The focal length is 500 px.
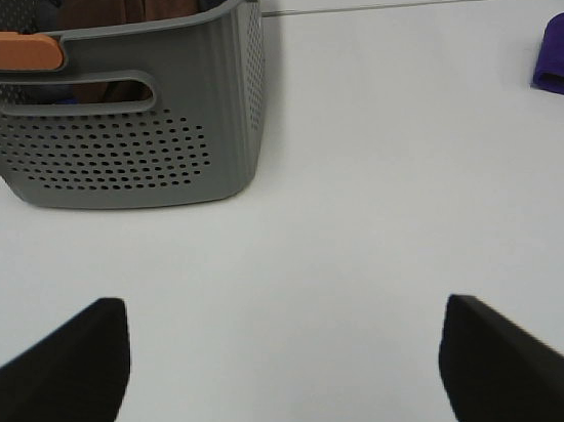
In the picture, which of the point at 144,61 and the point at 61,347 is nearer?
the point at 61,347

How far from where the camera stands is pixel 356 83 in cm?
59.1

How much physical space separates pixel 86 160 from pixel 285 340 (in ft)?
0.713

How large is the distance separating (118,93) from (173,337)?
0.680 feet

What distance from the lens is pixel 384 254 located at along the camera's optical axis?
17.12 inches

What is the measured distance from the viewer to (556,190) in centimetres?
47.2

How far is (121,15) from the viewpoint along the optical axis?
19.75 inches

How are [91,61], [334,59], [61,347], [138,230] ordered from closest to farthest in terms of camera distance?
[61,347] < [91,61] < [138,230] < [334,59]

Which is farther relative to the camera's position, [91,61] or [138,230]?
[138,230]

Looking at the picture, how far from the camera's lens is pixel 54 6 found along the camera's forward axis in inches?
23.00

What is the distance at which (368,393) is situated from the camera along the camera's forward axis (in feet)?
1.181

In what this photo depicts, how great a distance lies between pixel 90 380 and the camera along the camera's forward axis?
0.100 metres

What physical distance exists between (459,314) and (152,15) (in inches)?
18.79

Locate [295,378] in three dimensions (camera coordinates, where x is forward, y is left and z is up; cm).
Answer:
(37.0, -1.0, -12.1)

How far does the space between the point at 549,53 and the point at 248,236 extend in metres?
0.398

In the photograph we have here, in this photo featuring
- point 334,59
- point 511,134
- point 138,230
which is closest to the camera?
point 138,230

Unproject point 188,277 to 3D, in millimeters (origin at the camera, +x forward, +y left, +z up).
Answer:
(430, 79, -56)

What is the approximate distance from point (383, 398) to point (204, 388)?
4.98 inches

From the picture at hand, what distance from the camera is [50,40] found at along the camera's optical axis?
0.318 metres

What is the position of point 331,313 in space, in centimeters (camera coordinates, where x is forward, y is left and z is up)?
(40.1, -3.9, -8.1)

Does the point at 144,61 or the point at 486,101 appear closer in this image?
the point at 144,61

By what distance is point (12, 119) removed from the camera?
38.2 cm

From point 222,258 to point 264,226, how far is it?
49 mm
